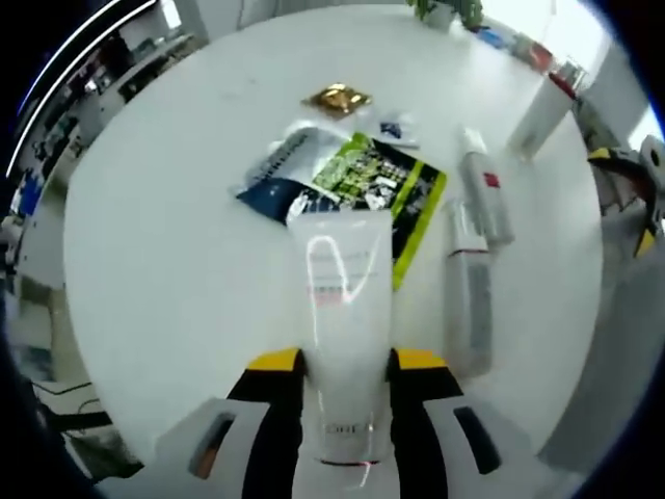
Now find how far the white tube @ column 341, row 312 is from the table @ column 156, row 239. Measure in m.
approximately 0.196 m
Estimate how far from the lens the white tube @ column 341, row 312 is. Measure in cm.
approximately 10.8 cm
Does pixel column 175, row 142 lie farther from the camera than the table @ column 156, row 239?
yes
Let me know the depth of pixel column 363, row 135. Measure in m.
approximately 0.192 m
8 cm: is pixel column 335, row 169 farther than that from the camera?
yes
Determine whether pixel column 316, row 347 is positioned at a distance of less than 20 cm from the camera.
yes
